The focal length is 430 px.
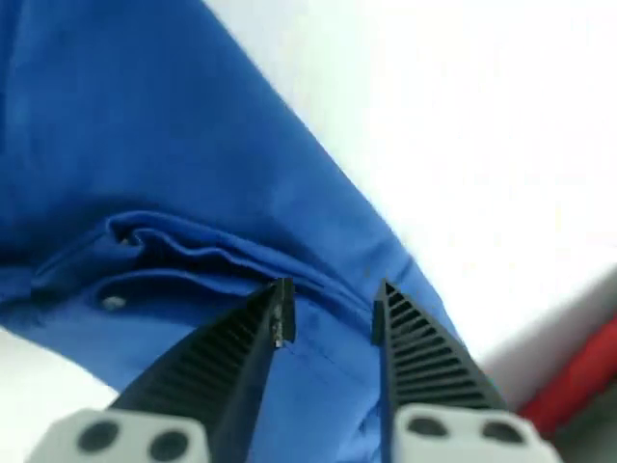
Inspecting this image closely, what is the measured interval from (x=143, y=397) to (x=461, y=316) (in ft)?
0.423

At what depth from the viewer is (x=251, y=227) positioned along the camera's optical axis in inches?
5.84

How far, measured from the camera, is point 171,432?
0.233ft

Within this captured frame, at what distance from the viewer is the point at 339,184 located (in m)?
0.151

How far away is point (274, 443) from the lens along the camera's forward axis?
0.175 meters

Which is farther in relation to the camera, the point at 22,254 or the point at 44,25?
the point at 22,254

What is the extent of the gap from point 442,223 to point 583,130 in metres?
0.060

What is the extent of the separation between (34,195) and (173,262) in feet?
0.152

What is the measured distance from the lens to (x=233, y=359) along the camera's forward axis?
0.094 meters

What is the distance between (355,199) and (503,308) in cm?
7.7

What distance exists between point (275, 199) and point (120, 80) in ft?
0.190

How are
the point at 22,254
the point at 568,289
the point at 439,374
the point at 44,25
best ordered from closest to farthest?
1. the point at 439,374
2. the point at 44,25
3. the point at 22,254
4. the point at 568,289

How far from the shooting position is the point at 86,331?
0.149 metres

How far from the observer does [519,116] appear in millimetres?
156

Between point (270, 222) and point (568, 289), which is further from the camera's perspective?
point (568, 289)

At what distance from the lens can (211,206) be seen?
0.146m

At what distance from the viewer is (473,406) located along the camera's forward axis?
3.13 inches

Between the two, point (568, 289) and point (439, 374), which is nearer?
point (439, 374)

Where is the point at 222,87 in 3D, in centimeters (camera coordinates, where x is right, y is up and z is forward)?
(-2.9, 4.4, 13.3)

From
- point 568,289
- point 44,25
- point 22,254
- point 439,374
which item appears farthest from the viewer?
point 568,289

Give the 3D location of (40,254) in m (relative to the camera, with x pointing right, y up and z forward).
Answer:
(-0.090, -0.007, 0.143)

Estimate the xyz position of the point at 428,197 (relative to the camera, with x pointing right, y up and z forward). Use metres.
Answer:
(0.041, 0.013, 0.160)

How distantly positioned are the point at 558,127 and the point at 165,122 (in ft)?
0.447
